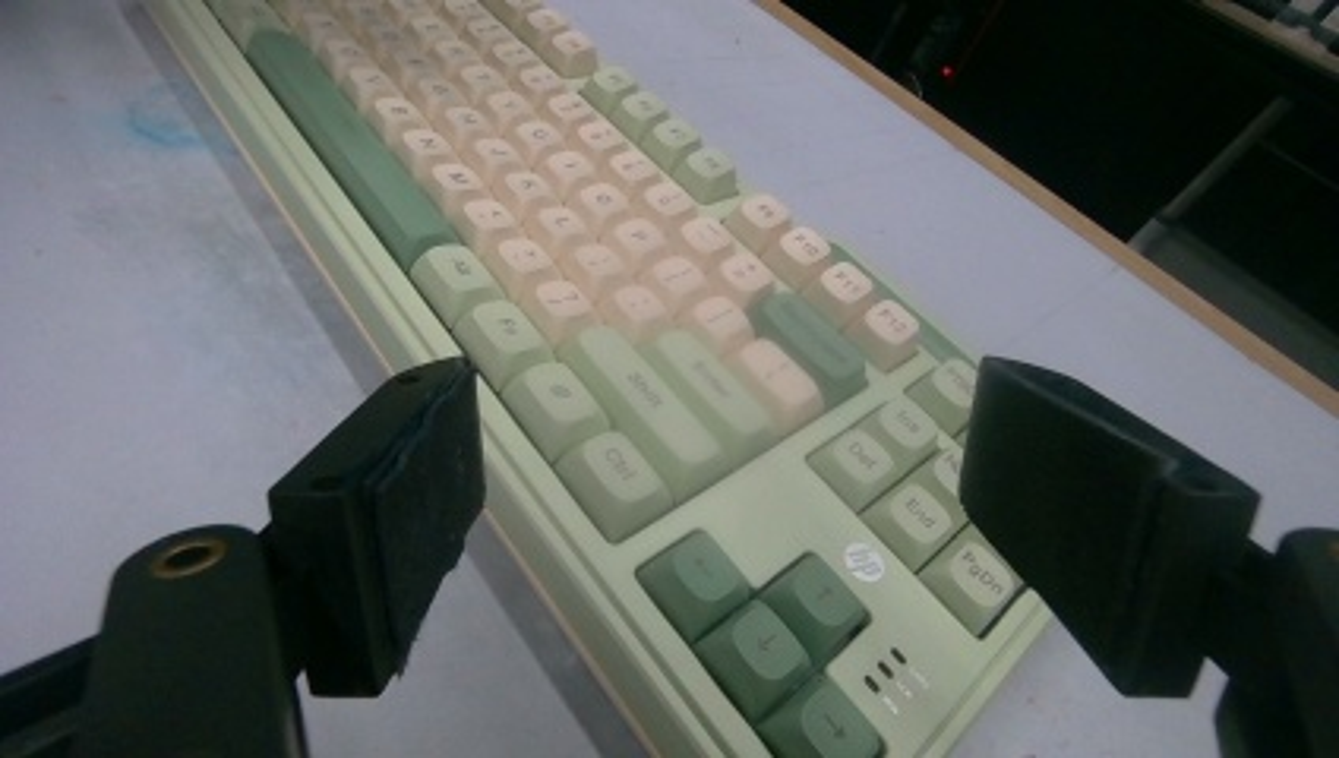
Quick one: in the image, is the green space bar right of the keyboard at column 727, row 393 or left of it?

left

Moving the Ctrl key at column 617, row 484 toward the green space bar: is that a move to the left or to the right in this view?

left

Toward the Ctrl key in the image: is the green space bar moved up or down?

down

if the fingers only open to 4 centimetres, is the Ctrl key narrow enough for them?

Yes.

As the frame is displayed, does the keyboard at column 727, row 393 sit down or up from the green space bar?

down

